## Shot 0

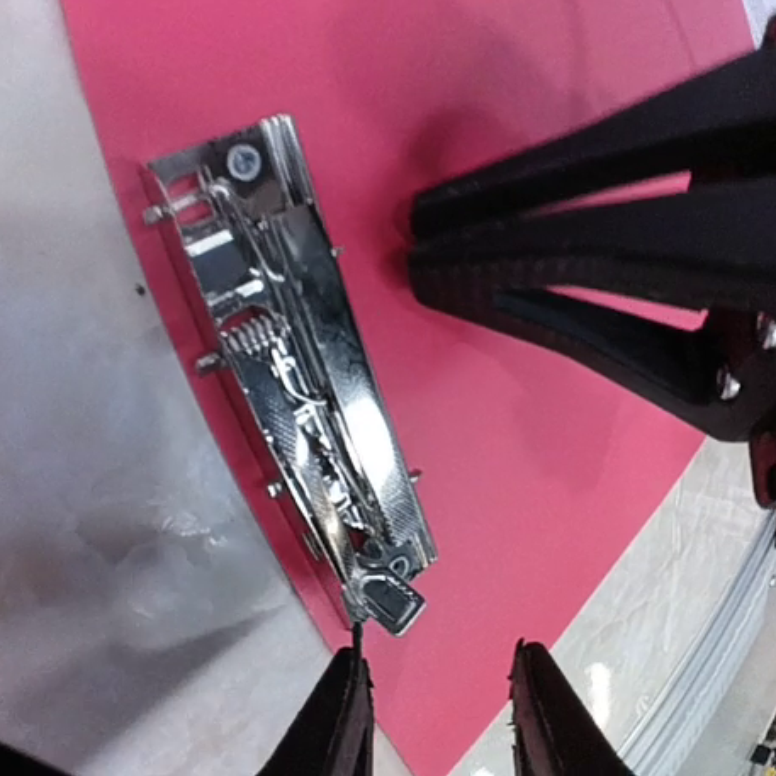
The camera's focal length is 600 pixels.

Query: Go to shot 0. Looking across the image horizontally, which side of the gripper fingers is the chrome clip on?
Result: left
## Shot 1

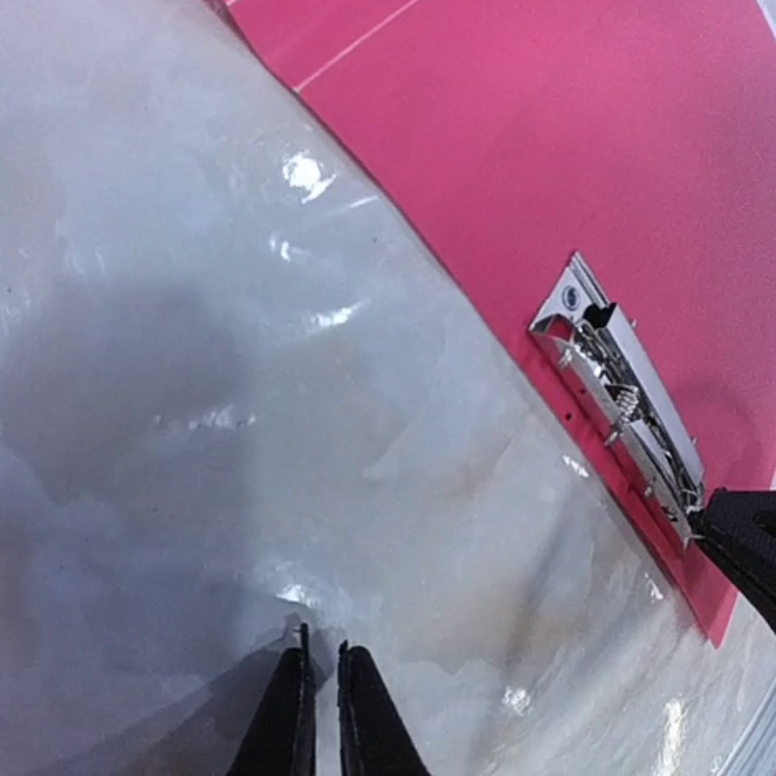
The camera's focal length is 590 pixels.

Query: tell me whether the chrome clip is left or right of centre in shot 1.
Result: right
